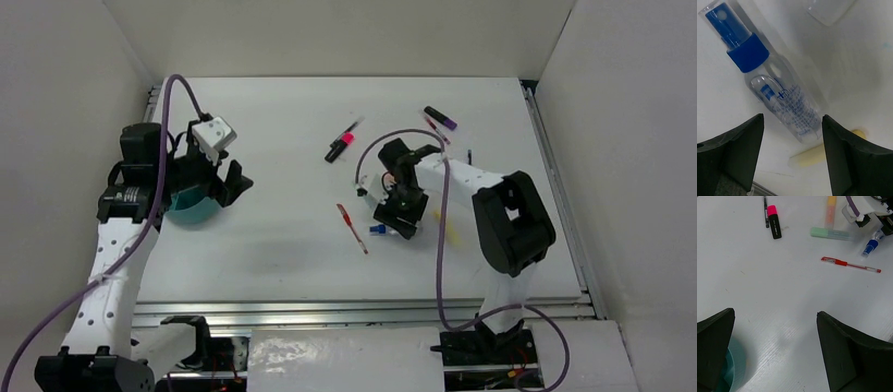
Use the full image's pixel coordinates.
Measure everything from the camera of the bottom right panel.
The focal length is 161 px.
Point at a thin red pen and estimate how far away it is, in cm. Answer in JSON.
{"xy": [851, 265], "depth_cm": 41.0}
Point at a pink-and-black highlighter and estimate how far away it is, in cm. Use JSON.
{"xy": [774, 222], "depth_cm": 45.3}
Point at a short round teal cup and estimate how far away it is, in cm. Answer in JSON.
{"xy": [736, 366], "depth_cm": 29.3}
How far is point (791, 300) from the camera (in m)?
0.405
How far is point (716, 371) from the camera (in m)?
0.112
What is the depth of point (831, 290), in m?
0.401
